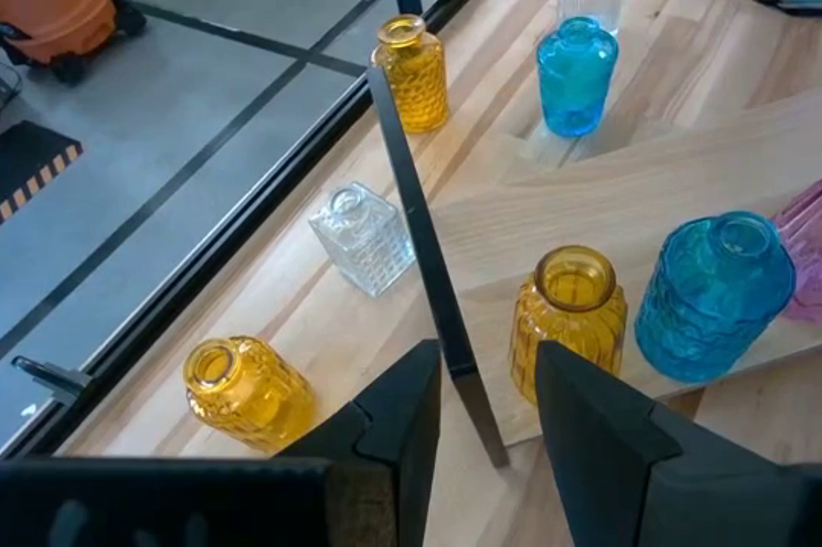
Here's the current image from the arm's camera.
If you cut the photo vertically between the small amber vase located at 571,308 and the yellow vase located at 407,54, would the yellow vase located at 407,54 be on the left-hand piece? yes
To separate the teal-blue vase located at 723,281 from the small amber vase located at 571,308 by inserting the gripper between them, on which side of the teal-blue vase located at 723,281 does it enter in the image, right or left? left
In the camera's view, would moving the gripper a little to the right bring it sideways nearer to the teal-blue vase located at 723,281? yes
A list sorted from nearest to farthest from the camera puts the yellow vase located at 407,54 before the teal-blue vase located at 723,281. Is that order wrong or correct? wrong
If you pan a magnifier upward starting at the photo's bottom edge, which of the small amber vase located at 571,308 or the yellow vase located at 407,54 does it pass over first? the small amber vase
